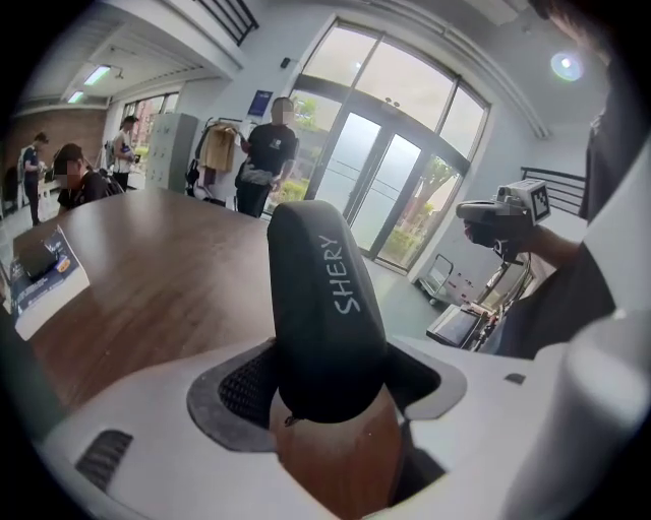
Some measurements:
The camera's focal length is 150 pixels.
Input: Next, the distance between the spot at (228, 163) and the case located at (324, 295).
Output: approximately 3.03m
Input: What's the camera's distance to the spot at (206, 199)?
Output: approximately 2.08m
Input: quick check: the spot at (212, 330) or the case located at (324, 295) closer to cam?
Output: the case located at (324, 295)
